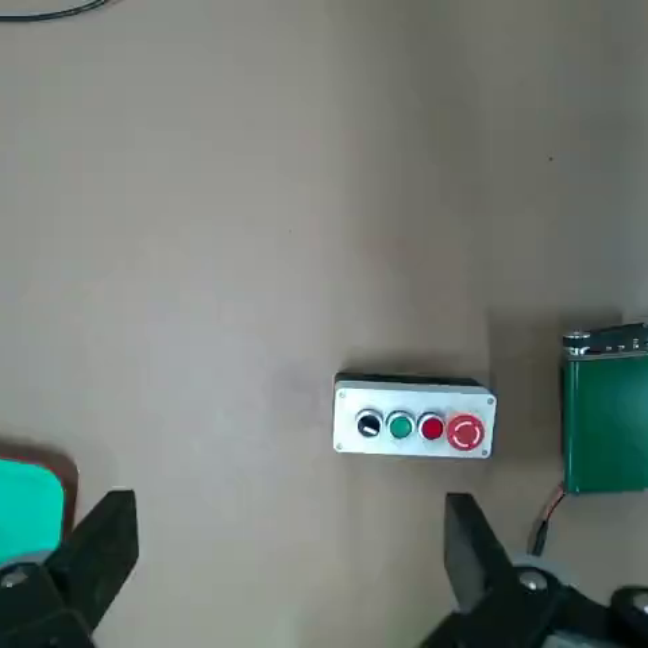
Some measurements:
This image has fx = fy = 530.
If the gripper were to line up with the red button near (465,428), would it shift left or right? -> It's right for the red button near (465,428).
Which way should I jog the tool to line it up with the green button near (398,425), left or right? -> It's right for the green button near (398,425).
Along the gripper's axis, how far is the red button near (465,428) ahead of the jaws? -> 38 cm forward.
